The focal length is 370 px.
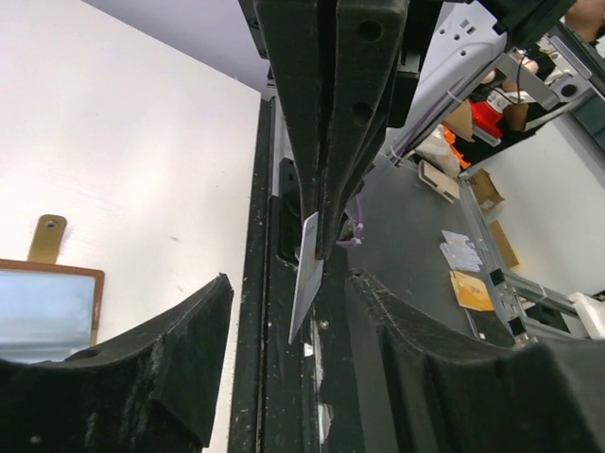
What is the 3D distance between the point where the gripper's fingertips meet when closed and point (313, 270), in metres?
0.039

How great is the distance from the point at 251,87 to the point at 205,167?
28.4cm

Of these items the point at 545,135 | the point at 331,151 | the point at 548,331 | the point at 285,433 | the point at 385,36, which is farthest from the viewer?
the point at 545,135

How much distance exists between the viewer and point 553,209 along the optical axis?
216.6 cm

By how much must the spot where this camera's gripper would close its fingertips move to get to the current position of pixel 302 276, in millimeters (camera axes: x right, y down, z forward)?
(5, 2, 19)

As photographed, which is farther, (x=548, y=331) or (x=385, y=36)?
(x=548, y=331)

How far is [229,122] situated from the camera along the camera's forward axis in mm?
599

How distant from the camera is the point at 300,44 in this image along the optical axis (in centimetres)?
12.6

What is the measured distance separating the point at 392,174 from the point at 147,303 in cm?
58.9

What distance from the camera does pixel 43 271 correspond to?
320 mm

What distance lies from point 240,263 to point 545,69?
68.1cm

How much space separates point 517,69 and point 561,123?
1.975m

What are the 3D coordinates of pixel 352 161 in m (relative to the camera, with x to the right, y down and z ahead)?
(0.020, -0.030, 0.159)

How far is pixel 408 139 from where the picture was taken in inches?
31.05

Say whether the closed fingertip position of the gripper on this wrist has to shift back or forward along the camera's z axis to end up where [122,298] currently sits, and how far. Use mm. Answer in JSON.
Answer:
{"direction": "forward", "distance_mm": 202}

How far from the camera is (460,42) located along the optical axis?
393mm

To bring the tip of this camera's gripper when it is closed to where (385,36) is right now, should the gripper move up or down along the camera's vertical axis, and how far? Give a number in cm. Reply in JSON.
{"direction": "up", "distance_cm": 8.1}

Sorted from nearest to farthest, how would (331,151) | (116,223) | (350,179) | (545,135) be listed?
1. (331,151)
2. (350,179)
3. (116,223)
4. (545,135)

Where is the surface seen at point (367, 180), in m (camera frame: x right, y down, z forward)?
(0.121, -0.098, 0.723)

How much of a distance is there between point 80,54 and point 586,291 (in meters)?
2.360

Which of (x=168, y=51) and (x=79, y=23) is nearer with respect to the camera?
(x=79, y=23)

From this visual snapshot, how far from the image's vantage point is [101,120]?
1.508 ft

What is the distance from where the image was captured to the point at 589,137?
2.090 metres

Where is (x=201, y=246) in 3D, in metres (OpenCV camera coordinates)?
(-0.121, 0.018, 0.434)

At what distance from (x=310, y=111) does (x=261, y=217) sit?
37.5 centimetres

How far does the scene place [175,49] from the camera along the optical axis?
2.088ft

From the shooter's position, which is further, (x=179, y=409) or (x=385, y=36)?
(x=385, y=36)
